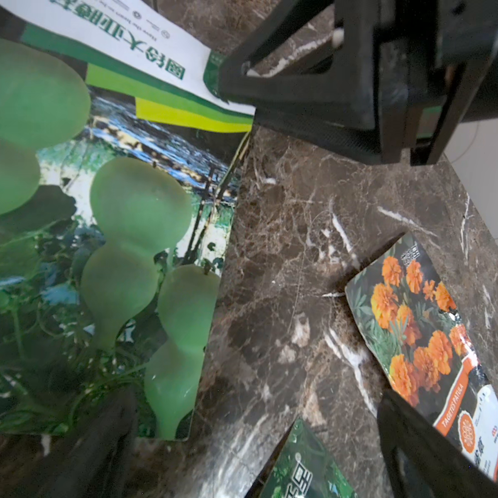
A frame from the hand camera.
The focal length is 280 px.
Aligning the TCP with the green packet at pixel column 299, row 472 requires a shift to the right.
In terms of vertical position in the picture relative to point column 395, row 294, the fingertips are further down.
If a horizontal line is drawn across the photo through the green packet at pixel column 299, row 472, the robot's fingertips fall above it.
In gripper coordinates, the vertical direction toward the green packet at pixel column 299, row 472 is down.
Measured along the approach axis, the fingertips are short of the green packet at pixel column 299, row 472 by 0.2 in.
